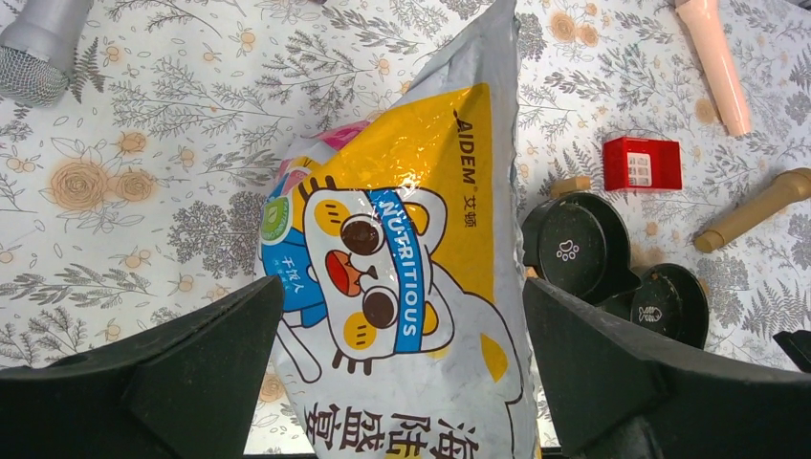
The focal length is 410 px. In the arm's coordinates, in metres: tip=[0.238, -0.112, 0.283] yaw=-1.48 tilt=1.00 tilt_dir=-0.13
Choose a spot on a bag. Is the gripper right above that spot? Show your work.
Bag: pixel (389, 251)
Where the gripper would land: (346, 279)
Gap right in the image ≈ 0.021 m
Gap up in the image ≈ 0.017 m
Image right, in the arm's axes = (cos(yaw), sin(yaw)) = (cos(-1.48), sin(-1.48)) = (0.091, -0.996)
Image up, in the arm's axes = (-sin(yaw), cos(yaw)) = (0.996, 0.091)
Move = gap right × image right + gap up × image up = 0.021 × (0.091, -0.996) + 0.017 × (0.996, 0.091) = (0.019, -0.019) m
New position = tip + move = (0.238, -0.112) + (0.019, -0.019) = (0.257, -0.131) m
Length of the move = √(0.019² + (-0.019)²) = 0.027 m
Lined up (within 0.02 m)? 0.027 ≥ 0.02, so no
